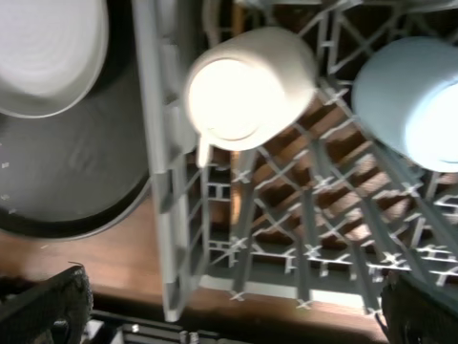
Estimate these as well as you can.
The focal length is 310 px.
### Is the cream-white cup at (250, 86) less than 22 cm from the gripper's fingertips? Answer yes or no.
Yes

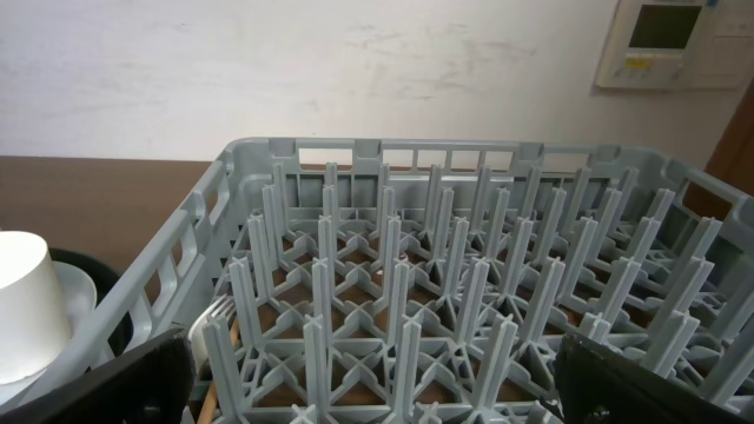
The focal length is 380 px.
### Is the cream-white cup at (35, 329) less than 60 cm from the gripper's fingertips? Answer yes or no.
Yes

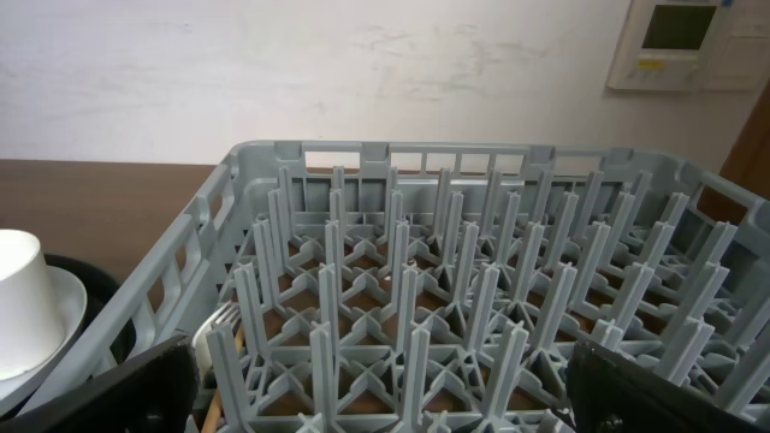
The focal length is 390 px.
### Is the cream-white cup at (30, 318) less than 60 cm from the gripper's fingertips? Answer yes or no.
Yes

